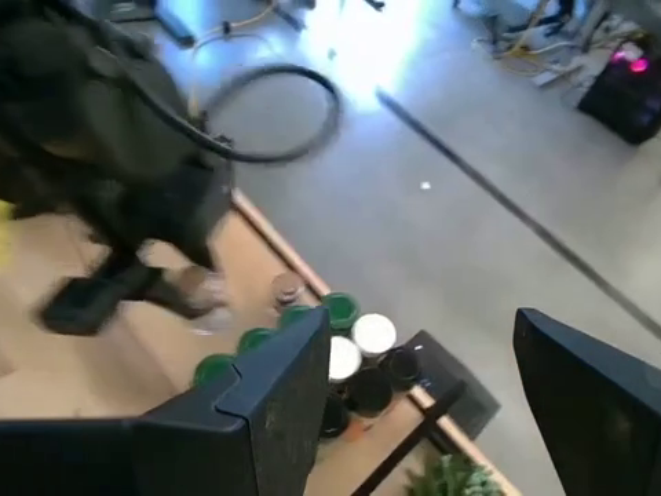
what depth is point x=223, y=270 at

61.3 centimetres.

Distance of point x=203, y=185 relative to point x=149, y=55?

8.6 centimetres.

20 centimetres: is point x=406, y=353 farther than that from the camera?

Yes.

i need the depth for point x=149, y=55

25.3 centimetres.

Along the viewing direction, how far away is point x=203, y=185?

31.2 centimetres.

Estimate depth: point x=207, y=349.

54.7 centimetres.

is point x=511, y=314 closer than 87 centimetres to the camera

No.

